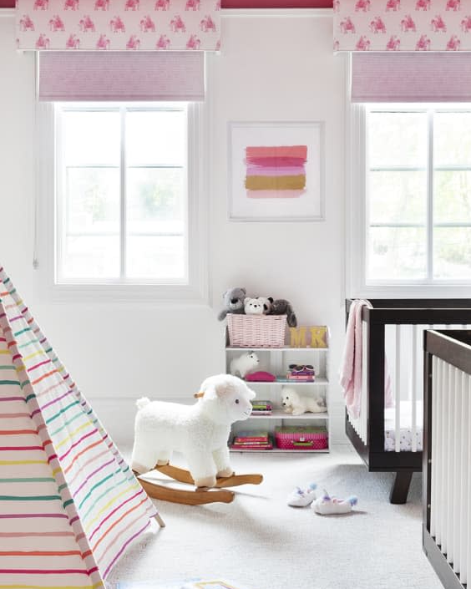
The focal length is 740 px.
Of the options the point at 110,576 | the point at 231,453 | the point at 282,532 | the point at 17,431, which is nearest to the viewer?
the point at 17,431

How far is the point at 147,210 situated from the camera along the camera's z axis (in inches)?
163

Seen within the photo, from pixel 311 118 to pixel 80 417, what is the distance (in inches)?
91.7

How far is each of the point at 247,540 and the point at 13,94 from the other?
2.72 meters

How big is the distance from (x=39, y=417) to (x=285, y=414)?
7.26 ft

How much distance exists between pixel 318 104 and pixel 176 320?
141cm

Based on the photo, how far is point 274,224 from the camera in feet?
13.3

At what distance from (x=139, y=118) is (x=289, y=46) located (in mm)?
908

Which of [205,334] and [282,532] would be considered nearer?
[282,532]

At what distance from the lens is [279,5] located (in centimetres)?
401

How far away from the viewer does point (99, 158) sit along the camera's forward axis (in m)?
4.13

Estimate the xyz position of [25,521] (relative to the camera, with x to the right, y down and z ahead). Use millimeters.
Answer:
(-484, 523, 1724)

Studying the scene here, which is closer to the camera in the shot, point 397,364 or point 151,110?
point 397,364

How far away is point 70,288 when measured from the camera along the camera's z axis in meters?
4.08

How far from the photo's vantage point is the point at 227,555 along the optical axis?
2451mm

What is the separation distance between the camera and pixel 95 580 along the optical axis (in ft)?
5.51

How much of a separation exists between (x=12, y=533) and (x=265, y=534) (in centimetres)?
115

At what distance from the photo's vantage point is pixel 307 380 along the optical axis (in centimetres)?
382

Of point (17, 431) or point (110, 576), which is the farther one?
point (110, 576)

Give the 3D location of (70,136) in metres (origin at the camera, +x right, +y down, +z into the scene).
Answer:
(-0.92, -0.88, 4.12)

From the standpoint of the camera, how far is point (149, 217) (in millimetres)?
4137

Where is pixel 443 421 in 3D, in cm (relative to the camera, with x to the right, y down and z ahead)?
(53, 32, 189)

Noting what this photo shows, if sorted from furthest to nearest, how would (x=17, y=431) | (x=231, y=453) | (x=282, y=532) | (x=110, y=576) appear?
(x=231, y=453), (x=282, y=532), (x=110, y=576), (x=17, y=431)
